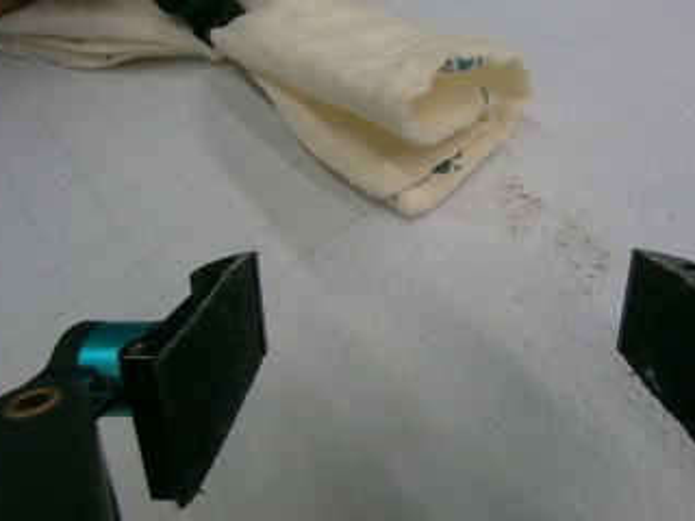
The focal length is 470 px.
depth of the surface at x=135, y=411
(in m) 0.069
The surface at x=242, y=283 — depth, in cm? 9.7
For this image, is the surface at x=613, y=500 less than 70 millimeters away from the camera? no
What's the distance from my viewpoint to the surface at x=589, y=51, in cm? 20.8
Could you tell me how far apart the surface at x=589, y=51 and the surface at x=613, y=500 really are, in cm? 19.1
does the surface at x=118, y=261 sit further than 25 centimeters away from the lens no
